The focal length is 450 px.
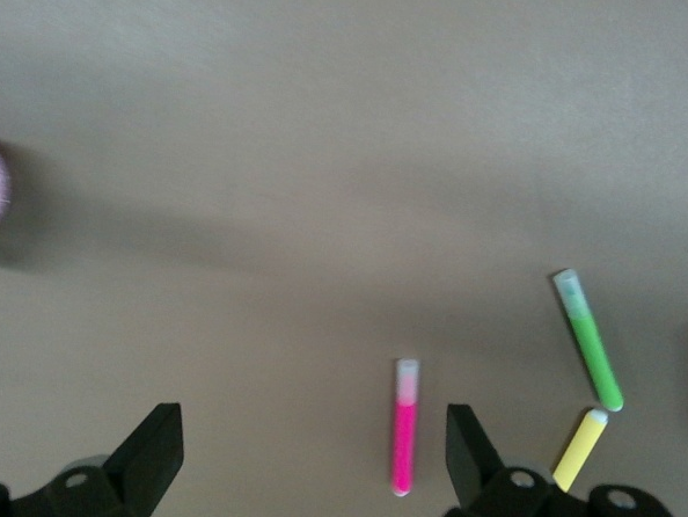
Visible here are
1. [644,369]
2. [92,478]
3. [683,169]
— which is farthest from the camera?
[644,369]

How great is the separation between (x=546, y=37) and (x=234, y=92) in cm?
19.8

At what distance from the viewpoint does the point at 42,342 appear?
34.8 cm

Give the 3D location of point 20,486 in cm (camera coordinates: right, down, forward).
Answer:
(-29.1, 20.4, 39.7)

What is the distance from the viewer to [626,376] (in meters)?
0.362

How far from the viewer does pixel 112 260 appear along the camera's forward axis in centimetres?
32.5

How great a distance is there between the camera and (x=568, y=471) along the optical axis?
385 millimetres

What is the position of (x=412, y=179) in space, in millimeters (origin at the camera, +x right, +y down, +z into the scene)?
(47, -54, 307)

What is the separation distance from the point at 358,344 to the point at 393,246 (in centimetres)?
8.4

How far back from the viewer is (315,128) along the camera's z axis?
0.967ft

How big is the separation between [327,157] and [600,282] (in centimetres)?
22.2

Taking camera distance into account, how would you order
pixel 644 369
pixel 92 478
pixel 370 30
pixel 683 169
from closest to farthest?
1. pixel 92 478
2. pixel 370 30
3. pixel 683 169
4. pixel 644 369

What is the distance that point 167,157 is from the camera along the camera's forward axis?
30.0 cm

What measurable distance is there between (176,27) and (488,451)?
28.5 centimetres

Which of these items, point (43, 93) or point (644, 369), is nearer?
point (43, 93)

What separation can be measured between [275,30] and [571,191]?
0.224m

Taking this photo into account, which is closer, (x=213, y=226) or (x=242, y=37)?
(x=242, y=37)

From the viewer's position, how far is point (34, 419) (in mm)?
372

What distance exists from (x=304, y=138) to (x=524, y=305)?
0.669 ft

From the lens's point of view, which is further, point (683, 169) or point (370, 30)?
point (683, 169)

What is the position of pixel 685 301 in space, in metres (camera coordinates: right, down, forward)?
(0.260, 0.033, 0.340)

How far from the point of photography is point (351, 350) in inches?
13.85

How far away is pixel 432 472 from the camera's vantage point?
15.52 inches
